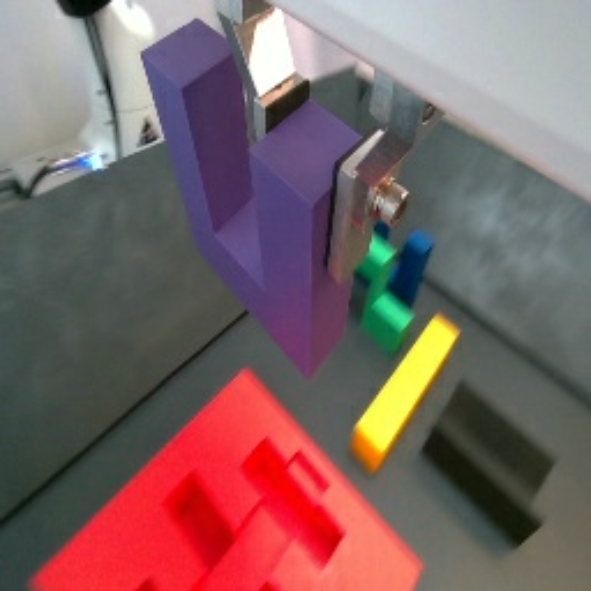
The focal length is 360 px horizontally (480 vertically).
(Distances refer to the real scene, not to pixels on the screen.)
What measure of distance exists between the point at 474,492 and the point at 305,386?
0.705 ft

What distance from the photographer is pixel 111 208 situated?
0.421 metres

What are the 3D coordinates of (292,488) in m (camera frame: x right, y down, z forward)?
(0.004, 0.146, 0.370)

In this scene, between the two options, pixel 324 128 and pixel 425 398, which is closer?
pixel 324 128

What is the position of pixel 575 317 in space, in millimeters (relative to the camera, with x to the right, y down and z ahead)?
(420, 21, 523)

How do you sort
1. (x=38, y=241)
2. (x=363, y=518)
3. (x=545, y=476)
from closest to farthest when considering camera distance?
(x=363, y=518)
(x=38, y=241)
(x=545, y=476)

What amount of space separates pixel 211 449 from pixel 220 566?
8.1 centimetres

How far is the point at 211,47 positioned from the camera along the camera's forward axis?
163 mm

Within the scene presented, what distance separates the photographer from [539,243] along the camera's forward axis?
55.5 cm

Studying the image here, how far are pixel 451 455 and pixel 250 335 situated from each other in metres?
0.280

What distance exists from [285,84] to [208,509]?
0.324 m

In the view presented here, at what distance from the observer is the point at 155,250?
0.453 meters

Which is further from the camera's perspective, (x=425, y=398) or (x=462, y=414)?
(x=425, y=398)

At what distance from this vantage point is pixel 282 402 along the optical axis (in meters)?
0.461

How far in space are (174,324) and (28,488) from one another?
0.196 m

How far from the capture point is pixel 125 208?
430mm

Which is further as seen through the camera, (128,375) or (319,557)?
(128,375)

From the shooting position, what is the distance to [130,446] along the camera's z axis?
1.340ft

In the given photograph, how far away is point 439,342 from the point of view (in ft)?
1.627

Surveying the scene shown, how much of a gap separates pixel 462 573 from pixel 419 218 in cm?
42.2

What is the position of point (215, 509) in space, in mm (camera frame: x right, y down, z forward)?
(-71, 154, 350)

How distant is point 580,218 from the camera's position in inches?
21.11

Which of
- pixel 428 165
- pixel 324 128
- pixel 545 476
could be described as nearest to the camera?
pixel 324 128
